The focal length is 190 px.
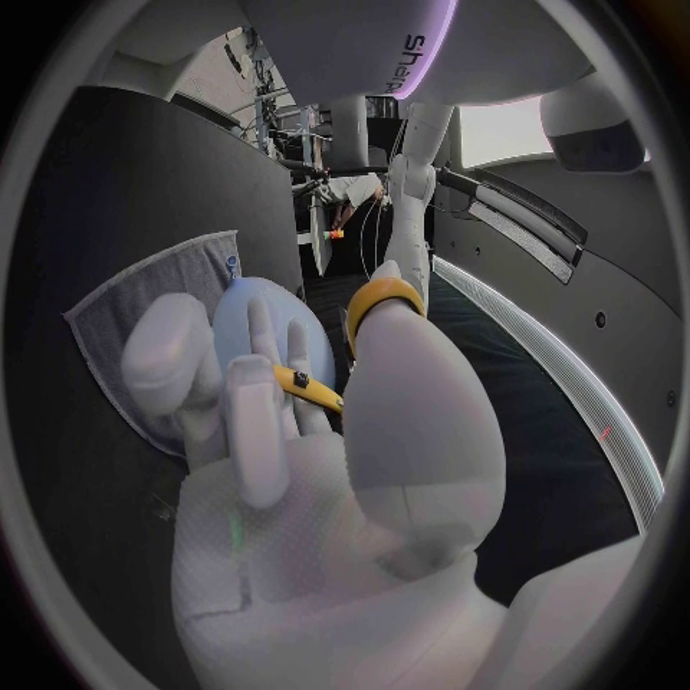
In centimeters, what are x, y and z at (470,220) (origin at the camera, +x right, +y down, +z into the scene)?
(148.3, -112.1, 174.7)

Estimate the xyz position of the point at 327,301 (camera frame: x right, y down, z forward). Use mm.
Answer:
(-169, -407, 2309)

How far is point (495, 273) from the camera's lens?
1500 mm

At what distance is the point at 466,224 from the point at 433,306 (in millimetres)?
987

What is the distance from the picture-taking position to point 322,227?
1.698 metres

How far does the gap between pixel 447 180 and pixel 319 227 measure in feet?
3.971

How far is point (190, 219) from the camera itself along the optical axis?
8.01 inches

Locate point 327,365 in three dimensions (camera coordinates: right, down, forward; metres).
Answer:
(-0.017, 0.023, 0.240)

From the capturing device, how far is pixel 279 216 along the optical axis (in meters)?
0.529

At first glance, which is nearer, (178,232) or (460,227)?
(178,232)

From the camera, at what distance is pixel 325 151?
1.183 m

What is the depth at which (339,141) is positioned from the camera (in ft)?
3.705

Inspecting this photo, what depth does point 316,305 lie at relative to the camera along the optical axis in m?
2.250

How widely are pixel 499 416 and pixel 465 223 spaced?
1.904 meters

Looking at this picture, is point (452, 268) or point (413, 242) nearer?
point (413, 242)

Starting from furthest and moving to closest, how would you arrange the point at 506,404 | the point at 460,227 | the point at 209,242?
the point at 460,227
the point at 506,404
the point at 209,242

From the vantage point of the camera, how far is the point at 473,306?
1792mm

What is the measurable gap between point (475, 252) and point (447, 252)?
58.8cm

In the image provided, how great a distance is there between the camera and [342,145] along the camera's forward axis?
114.7cm

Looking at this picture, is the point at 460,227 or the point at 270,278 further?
the point at 460,227

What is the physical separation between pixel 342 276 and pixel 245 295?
2835 millimetres

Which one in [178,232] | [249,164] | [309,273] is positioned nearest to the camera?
[178,232]

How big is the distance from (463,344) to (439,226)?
1.868 m
